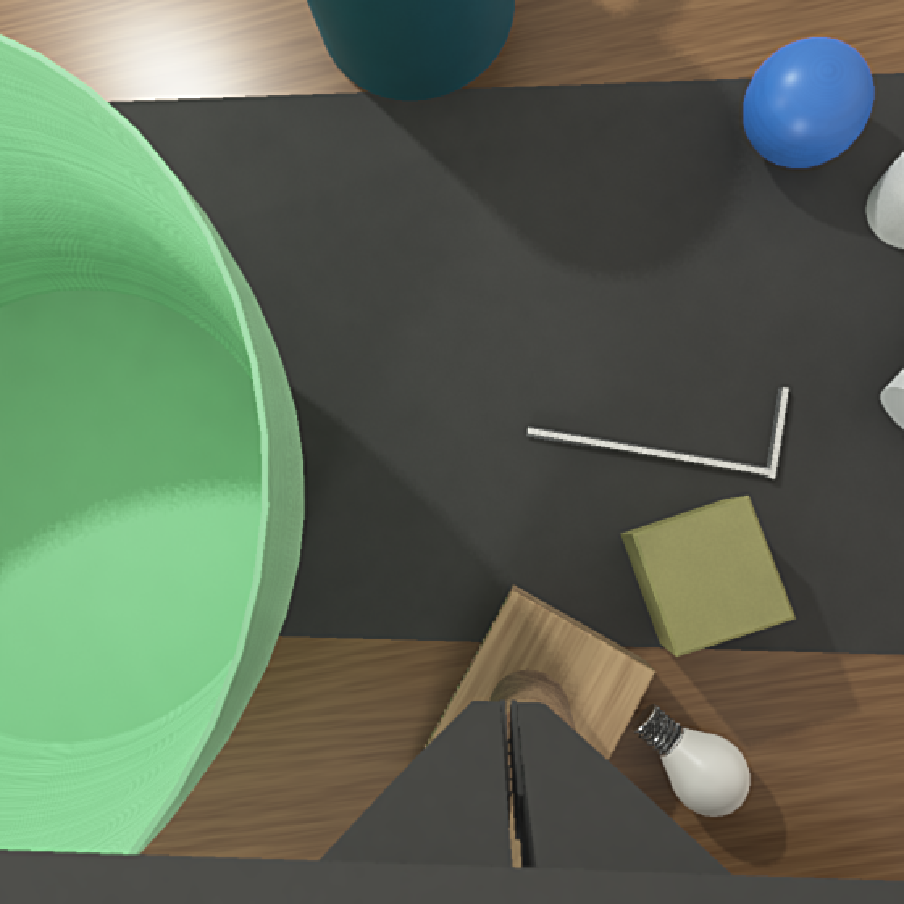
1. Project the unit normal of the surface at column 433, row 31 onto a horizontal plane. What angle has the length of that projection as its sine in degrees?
90
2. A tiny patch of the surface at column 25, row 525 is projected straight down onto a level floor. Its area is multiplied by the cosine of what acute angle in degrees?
0
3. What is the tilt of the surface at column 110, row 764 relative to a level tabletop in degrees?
68
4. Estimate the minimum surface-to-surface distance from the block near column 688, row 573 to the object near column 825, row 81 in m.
0.113
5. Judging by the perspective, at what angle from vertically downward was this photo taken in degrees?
8
